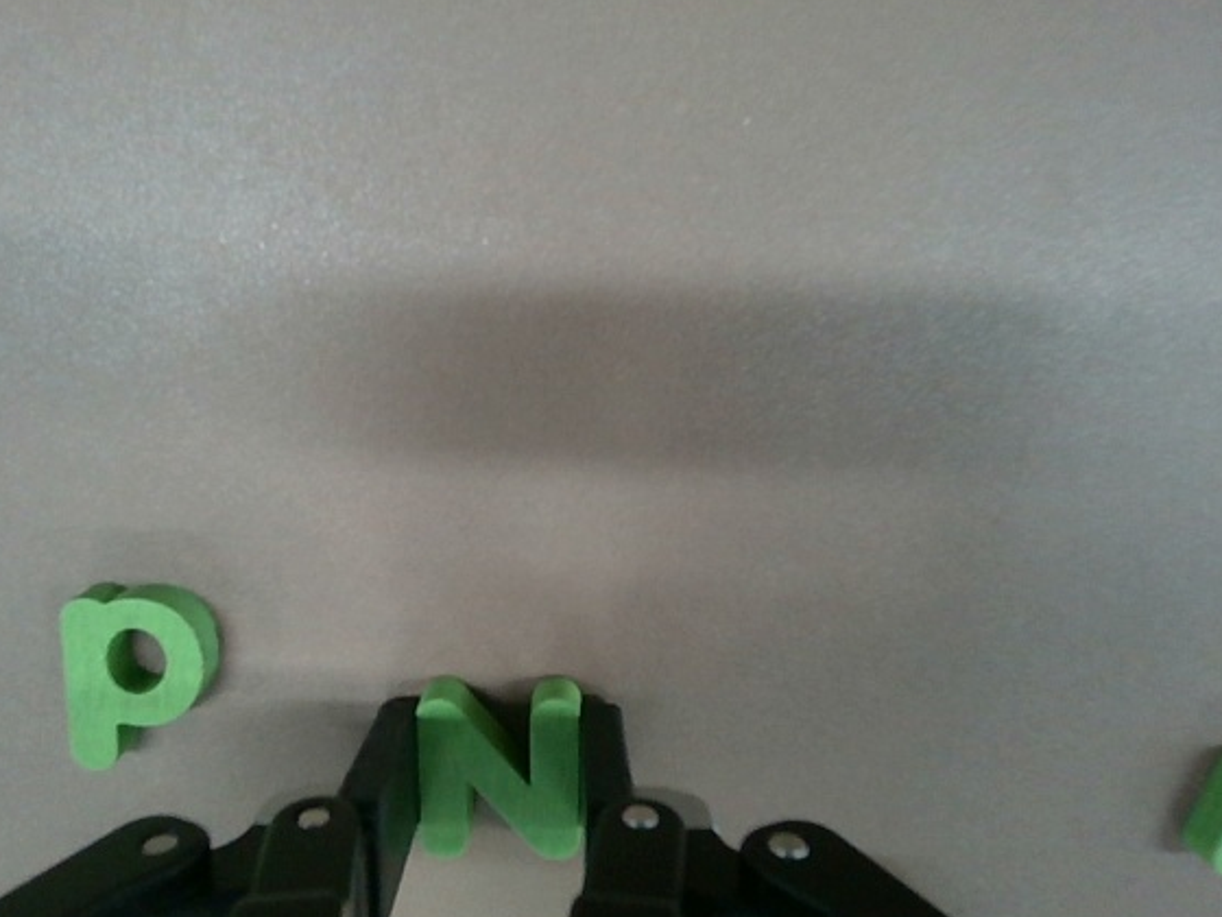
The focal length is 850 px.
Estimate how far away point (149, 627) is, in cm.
14.6
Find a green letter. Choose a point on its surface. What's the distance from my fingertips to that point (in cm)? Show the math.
Where the fingertips would meet: pixel (497, 783), depth ≈ 16.4 cm
Green letter: pixel (118, 695), depth ≈ 14.8 cm
Ahead = object depth − fingertip depth = 14.8 − 16.4 = -1.6 cm
Right of the fingertips ≈ -6.6 cm
Down from the fingertips ≈ -2.1 cm
Total distance = √(ahead² + right² + down²) = √((-1.6)² + (-6.6)² + (-2.1)²) = 7.1 cm
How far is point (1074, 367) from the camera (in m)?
0.15
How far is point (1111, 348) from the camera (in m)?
0.15
